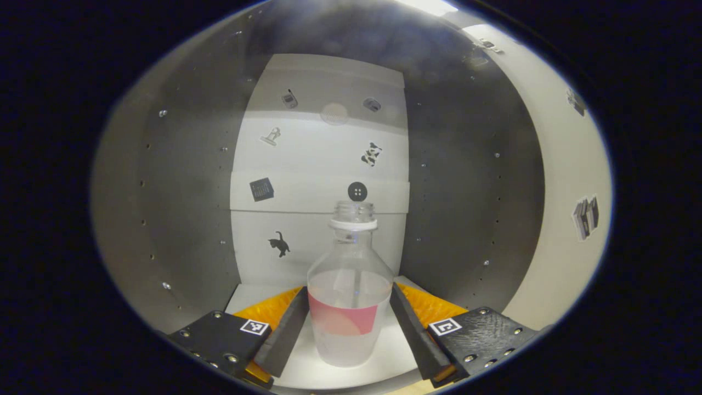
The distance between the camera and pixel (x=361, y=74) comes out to 34.1 centimetres.
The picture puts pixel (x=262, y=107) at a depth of 27.6 centimetres.
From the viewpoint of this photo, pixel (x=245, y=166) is 26.9 centimetres away.
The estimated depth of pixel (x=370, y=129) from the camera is 34.8 centimetres.
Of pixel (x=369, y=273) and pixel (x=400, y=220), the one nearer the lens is pixel (x=369, y=273).
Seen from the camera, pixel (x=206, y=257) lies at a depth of 16.8 centimetres.
